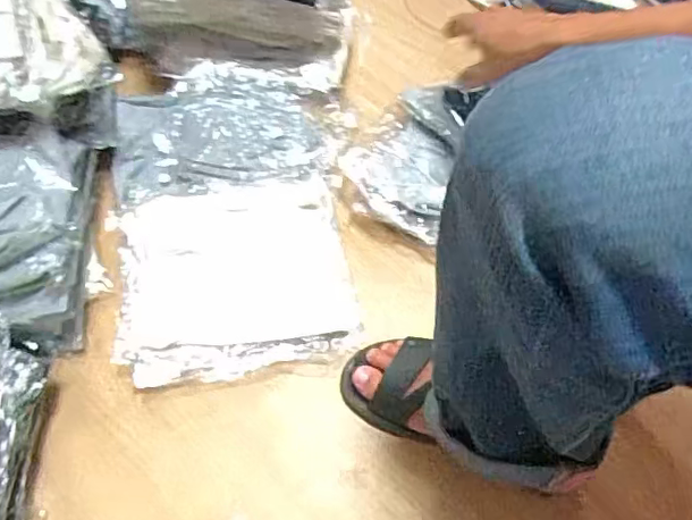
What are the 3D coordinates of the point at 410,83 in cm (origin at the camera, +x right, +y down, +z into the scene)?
(9.2, -25.3, 91.2)

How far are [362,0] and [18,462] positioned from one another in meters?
0.745

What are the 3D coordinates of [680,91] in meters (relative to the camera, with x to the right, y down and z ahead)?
(0.126, -0.064, 0.240)

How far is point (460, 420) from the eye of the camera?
1.659 feet

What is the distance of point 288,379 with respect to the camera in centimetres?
69.7

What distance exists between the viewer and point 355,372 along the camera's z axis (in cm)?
68.6

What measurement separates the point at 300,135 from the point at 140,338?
1.023 ft

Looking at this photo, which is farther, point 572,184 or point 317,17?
point 317,17

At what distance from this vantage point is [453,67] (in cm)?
92.5

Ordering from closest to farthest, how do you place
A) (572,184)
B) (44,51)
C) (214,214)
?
(572,184) → (44,51) → (214,214)

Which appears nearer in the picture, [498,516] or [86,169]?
[498,516]

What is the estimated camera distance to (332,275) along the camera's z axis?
2.420 feet

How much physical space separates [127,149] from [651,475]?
708 millimetres

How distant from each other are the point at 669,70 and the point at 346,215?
0.551 metres

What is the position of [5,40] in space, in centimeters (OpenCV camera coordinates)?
(-32.2, -20.7, 59.9)

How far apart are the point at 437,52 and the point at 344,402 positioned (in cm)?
53.2

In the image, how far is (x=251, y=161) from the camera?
30.42 inches

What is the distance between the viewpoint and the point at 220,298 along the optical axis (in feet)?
2.290

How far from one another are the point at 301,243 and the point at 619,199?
0.520m

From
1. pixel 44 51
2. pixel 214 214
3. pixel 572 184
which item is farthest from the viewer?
pixel 214 214

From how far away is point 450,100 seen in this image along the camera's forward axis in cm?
78.0

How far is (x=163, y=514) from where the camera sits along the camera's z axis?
63.4 cm

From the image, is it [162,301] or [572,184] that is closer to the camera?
[572,184]
